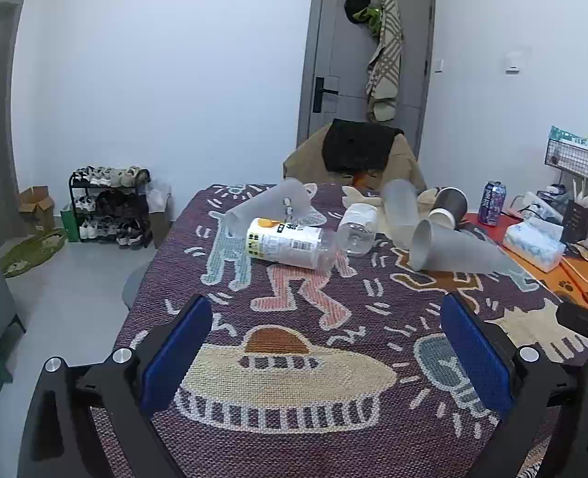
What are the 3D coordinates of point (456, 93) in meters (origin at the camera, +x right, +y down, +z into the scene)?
(0.971, -0.876, 1.357)

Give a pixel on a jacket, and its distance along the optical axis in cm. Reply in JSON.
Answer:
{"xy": [357, 150], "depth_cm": 110.6}

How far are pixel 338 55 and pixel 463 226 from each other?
150.3 cm

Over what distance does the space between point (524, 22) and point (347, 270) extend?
142.0 centimetres

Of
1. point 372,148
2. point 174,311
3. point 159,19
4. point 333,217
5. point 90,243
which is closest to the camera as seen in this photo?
point 174,311

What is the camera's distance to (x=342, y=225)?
46.0 cm

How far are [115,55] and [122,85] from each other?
24.4cm

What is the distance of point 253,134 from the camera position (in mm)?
1772

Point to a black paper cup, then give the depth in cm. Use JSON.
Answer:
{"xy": [449, 206], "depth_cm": 54.9}

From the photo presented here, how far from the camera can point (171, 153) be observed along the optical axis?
1.77m

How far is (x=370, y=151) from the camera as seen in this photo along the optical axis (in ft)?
3.57

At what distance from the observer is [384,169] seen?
3.522 ft

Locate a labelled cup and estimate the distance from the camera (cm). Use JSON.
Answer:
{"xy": [289, 241], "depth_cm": 40.6}

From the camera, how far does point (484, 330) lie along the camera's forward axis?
0.08 m

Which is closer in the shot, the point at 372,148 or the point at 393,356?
the point at 393,356

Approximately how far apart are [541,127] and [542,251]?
2.573 ft

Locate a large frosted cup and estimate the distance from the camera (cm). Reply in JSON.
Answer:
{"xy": [451, 249], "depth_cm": 39.8}

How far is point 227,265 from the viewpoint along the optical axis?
42.9 cm

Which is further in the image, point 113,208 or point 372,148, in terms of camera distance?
point 113,208

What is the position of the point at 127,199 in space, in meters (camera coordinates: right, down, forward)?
(-1.156, -0.244, 1.713)

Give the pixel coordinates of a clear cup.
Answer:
(357, 226)

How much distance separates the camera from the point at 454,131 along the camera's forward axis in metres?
1.44
